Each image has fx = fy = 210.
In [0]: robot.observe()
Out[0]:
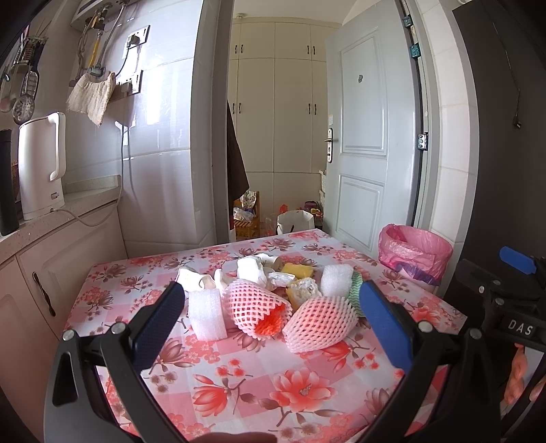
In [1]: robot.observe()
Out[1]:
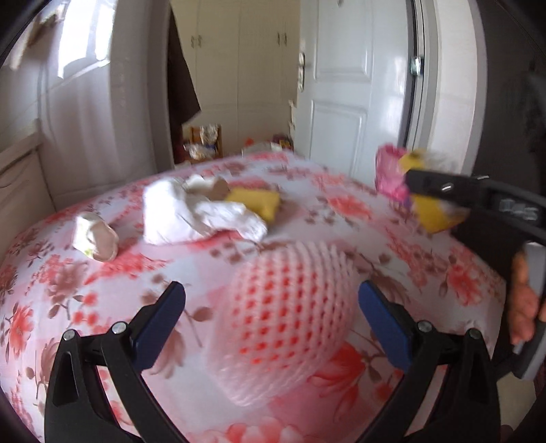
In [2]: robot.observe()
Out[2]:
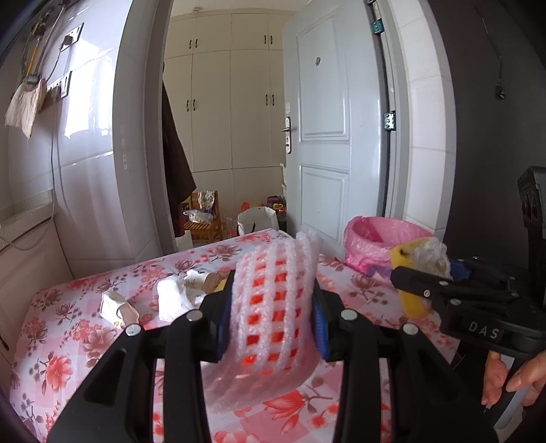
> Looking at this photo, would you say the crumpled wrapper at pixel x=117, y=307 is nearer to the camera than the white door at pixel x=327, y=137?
Yes.
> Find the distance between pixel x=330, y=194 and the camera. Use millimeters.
1227 mm.
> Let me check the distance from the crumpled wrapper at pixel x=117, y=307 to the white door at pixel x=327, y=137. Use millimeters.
1257 mm.
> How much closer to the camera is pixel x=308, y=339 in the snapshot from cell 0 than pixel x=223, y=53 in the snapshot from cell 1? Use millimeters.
1231 mm.
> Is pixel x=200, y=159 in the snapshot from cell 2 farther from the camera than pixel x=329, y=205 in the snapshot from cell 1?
Yes.
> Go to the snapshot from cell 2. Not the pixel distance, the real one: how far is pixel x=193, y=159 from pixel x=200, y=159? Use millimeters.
84 mm.
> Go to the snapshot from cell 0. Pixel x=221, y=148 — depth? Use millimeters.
739 mm.
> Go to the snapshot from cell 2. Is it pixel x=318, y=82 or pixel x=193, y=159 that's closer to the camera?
Pixel x=318, y=82.
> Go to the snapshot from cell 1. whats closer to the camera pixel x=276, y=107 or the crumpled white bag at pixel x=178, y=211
The crumpled white bag at pixel x=178, y=211.
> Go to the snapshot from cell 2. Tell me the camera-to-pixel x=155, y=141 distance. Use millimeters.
571 mm.
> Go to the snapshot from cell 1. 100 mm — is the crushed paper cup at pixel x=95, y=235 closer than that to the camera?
No.
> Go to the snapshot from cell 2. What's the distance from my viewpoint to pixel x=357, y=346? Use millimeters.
61 mm.
